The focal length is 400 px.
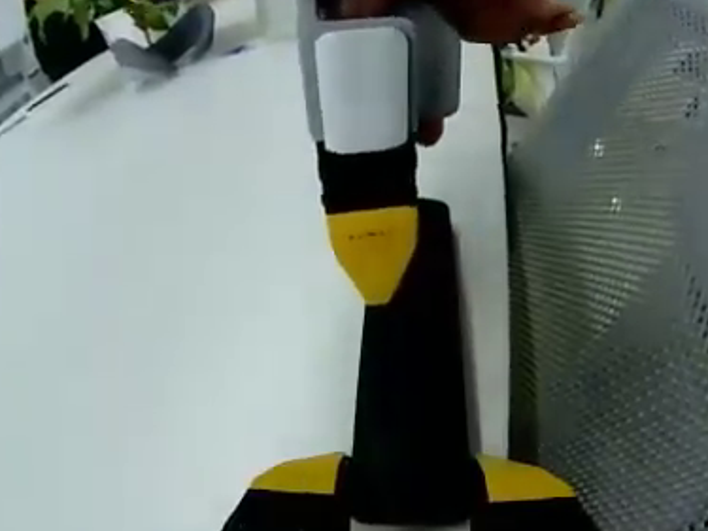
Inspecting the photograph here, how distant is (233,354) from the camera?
0.170 metres

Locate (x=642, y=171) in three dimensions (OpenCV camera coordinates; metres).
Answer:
(0.109, -0.036, 0.120)

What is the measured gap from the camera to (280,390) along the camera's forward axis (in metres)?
0.155

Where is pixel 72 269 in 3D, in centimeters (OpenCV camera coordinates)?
(-19.6, 0.4, 22.5)

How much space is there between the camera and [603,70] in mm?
151

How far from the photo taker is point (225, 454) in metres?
0.138

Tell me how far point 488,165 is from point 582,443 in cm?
17.9

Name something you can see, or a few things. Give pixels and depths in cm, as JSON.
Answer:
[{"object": "long black remote", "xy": [406, 397], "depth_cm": 12.9}, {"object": "wide white table", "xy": [93, 299], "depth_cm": 20.3}]

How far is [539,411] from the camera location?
0.137 meters

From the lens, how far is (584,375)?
0.123 m

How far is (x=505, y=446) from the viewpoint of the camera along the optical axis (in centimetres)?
12.2

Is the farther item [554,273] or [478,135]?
[478,135]

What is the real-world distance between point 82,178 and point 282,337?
0.976 feet

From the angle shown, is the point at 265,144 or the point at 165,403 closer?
the point at 165,403

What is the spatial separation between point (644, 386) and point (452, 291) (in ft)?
0.281

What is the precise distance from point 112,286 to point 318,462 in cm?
18.0

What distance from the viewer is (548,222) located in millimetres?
174

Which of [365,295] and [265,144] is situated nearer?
[365,295]
